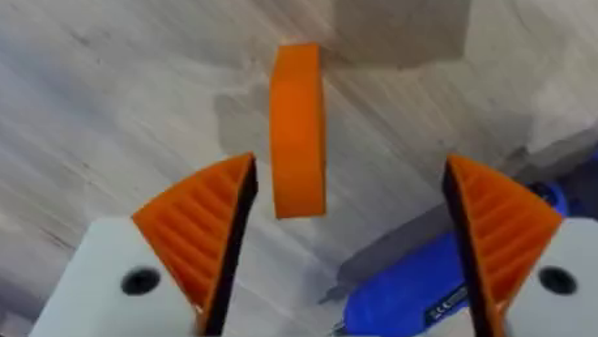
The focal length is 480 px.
Between the point at (563, 280) and the point at (15, 318), which is further from where the shot was taken?
Answer:
the point at (15, 318)
Length of the straight line joining the point at (306, 35) and the screwdriver at (408, 294)?
Answer:
~15.7 centimeters
I want to know how far the screwdriver at (408, 294) is from the camera.
Answer:
~27.7 centimeters
